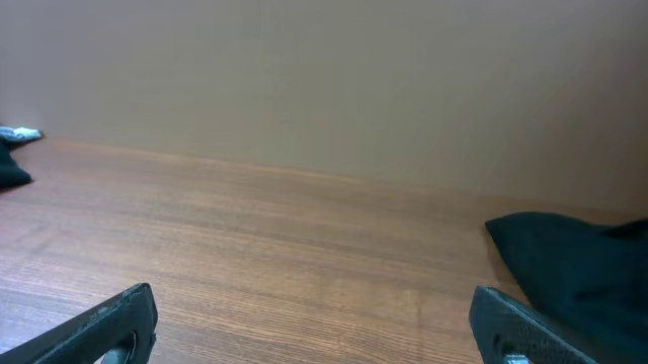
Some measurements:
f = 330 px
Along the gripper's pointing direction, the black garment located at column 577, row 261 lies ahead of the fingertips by 206 millimetres.
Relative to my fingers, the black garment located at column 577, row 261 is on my right.
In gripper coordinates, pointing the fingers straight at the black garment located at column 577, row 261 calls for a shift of 268 millimetres right and 148 millimetres down.
